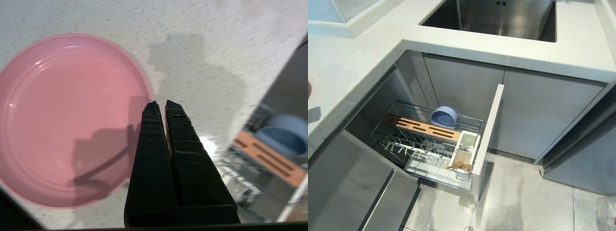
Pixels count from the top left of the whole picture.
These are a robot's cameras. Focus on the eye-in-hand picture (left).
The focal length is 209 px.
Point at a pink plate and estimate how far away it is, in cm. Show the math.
Pixel: (62, 118)
Edge pixels: (40, 204), (85, 35)
Size in pixels = sqrt((85 - 40)^2 + (204 - 35)^2) = 175 px
Real size ≈ 21.0 cm
Distance from the camera = focal length * real size / size in pixels = 209 * 21.0 / 175 = 25.1 cm
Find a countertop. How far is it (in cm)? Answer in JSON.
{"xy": [213, 38], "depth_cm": 27.6}
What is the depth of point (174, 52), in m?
0.275
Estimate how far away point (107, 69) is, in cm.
26.4
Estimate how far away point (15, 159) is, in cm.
24.9
